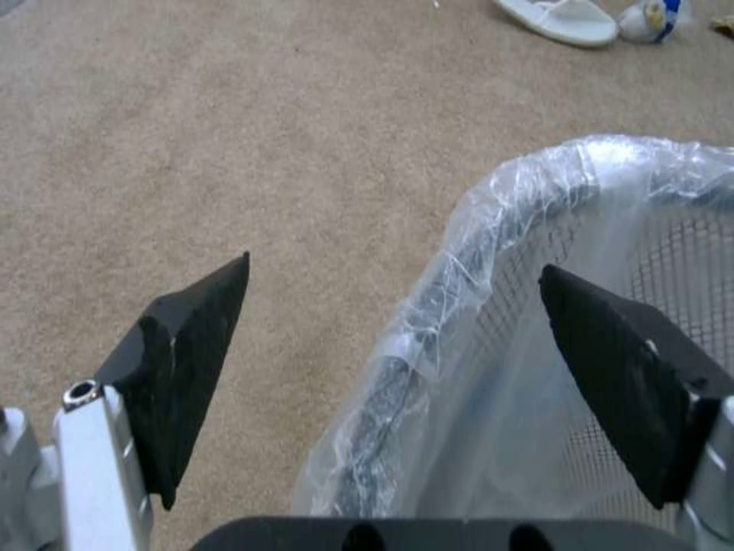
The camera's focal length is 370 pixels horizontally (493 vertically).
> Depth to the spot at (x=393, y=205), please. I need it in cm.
approx. 47.9 centimetres
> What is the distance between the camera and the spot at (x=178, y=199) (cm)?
approx. 45.0 centimetres
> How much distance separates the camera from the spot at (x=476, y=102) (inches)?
approx. 23.9 inches
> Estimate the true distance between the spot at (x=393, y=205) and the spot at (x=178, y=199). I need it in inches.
approx. 10.5 inches
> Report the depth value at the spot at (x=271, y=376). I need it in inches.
approx. 14.0 inches
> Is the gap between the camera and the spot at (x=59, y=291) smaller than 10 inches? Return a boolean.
false
